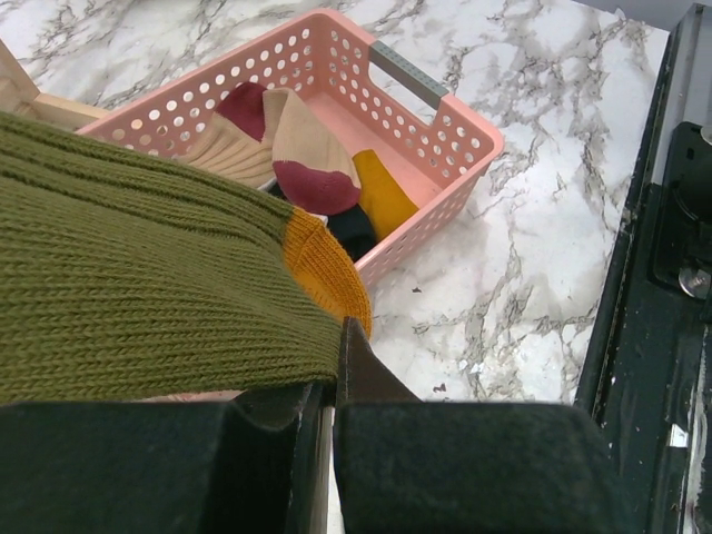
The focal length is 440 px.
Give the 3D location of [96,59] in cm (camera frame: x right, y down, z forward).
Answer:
(-27.6, -22.3, 45.2)

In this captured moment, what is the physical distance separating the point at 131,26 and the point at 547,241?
0.49 m

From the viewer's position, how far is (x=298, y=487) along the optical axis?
6.5cm

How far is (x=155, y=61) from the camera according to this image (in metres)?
0.45

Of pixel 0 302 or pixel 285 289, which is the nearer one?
pixel 0 302

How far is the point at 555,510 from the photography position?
2.9cm

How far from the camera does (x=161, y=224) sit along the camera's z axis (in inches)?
4.58

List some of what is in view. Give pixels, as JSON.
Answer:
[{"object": "pink basket", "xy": [438, 184]}]

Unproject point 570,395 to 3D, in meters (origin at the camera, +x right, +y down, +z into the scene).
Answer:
(0.156, 0.091, 0.320)

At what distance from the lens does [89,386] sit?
0.09 metres

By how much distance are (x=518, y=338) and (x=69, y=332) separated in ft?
1.02

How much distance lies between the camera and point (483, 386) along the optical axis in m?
0.32

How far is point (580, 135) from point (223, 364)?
0.45 metres

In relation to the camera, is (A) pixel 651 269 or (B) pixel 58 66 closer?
(A) pixel 651 269

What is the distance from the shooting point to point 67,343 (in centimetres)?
8.7

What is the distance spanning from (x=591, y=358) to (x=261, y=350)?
0.32 m

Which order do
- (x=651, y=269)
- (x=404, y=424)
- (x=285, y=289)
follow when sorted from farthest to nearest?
(x=651, y=269)
(x=285, y=289)
(x=404, y=424)

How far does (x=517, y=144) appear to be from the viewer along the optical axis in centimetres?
42.7
